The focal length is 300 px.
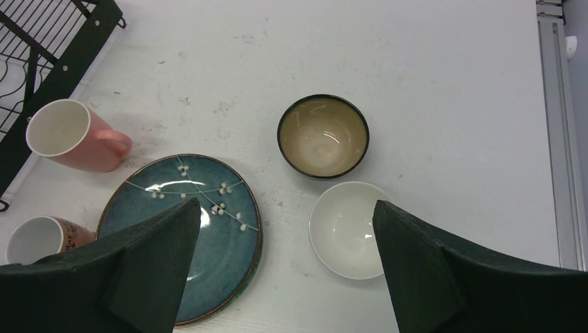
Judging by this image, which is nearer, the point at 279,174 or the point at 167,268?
the point at 167,268

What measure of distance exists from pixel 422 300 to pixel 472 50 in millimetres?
563

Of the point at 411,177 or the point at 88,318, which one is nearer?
the point at 88,318

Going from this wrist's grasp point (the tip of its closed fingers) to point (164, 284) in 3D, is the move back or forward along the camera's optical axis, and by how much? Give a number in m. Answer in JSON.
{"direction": "back", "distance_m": 0.043}

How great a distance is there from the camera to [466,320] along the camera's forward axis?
0.231ft

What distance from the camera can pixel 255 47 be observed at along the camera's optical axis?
1.761 ft

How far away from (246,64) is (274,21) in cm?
10.5

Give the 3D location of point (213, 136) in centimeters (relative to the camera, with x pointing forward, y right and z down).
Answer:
(48.3, -12.6, -4.8)

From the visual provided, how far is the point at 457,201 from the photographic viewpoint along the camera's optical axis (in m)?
0.436

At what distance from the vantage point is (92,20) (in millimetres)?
495

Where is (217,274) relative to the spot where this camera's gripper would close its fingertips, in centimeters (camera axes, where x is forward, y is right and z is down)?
(22.4, -9.0, 11.6)

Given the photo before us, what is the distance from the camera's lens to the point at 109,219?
392 millimetres

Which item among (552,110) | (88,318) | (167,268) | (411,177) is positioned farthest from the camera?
(552,110)

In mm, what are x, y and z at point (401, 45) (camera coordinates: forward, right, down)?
(529, 194, -213)

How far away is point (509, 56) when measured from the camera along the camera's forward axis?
514 millimetres

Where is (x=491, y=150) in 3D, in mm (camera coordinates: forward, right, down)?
(460, 309, -23)

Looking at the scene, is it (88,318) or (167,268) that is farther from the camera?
(167,268)

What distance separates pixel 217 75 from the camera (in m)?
0.521

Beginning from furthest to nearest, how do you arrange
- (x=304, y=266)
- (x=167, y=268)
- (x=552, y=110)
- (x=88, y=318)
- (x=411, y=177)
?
(x=552, y=110)
(x=411, y=177)
(x=304, y=266)
(x=167, y=268)
(x=88, y=318)

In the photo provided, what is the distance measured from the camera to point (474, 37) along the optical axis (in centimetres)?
52.9

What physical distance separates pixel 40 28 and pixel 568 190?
0.952 metres

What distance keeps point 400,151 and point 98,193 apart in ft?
1.542

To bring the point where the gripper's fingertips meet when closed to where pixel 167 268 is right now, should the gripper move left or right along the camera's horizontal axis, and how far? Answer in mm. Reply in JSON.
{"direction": "left", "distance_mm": 42}

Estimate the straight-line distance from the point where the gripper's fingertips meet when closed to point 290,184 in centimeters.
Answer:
30.4

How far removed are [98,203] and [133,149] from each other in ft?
0.317

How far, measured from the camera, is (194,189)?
1.359ft

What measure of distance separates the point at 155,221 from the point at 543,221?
0.517 m
